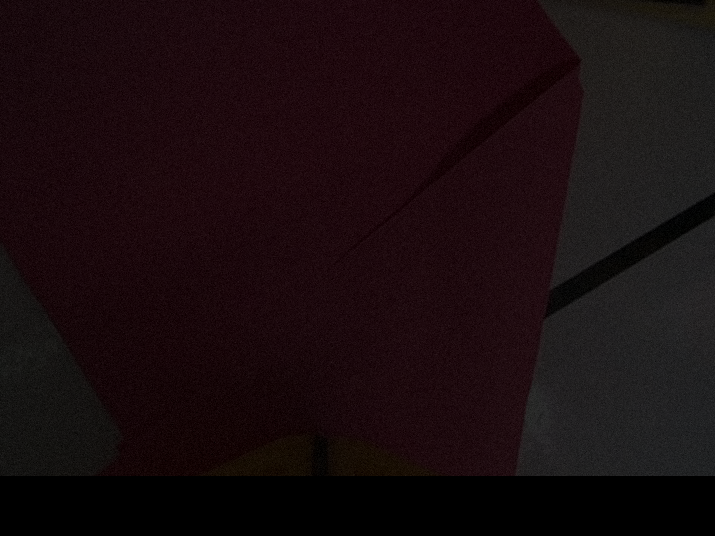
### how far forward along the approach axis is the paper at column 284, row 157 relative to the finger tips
2.5 cm

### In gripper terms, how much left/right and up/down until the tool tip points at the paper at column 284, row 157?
0.6 cm to the left, then 4.3 cm up

